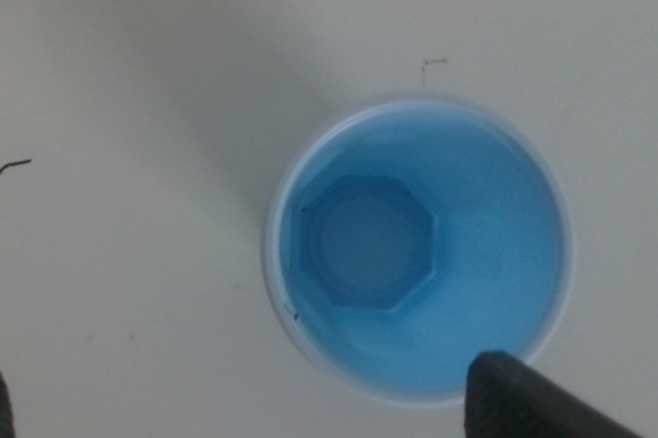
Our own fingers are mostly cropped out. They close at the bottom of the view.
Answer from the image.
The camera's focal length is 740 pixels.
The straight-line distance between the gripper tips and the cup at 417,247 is 14cm.
